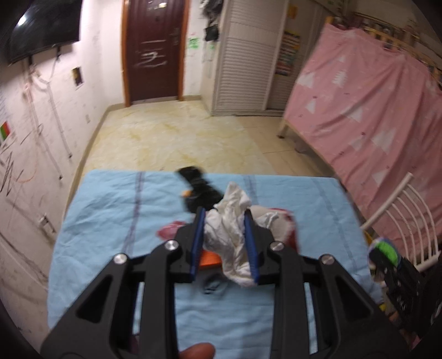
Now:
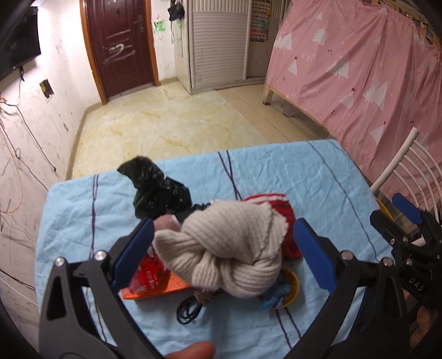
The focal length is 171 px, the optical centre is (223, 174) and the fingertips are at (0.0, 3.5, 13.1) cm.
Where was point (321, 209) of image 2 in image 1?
[315, 227]
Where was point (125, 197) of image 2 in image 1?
[168, 194]
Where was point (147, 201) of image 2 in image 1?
[197, 201]
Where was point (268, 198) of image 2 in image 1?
[281, 211]
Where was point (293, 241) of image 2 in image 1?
[293, 243]
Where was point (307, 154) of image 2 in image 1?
[312, 187]
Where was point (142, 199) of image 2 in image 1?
[194, 198]
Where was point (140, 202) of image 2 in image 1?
[192, 200]
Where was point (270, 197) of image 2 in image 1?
[282, 211]
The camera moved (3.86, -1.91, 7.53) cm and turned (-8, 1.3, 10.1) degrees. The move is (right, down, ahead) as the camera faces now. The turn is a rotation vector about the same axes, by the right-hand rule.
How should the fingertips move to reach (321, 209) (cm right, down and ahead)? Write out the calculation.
In image 1: (315, 227)
Lens distortion: too large to triangulate
Depth ≈ 20.1 cm
Right of the camera ≈ 13.3 cm
Down from the camera ≈ 4.7 cm
Offset = (right, down, depth) − fingertips = (13.3, 4.7, 20.1) − (0.0, 3.5, 13.1) = (13.3, 1.2, 7.0) cm
Would the fingertips close on that exact spot? no
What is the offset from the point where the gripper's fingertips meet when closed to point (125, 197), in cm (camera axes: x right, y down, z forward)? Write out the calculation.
In image 1: (168, 194)
Lens distortion: too large to triangulate
Depth ≈ 20.0 cm
Right of the camera ≈ -13.2 cm
Down from the camera ≈ 3.0 cm
Offset = (right, down, depth) − fingertips = (-13.2, 3.0, 20.0) − (0.0, 3.5, 13.1) = (-13.2, -0.5, 6.9) cm
Would the fingertips close on that exact spot? no
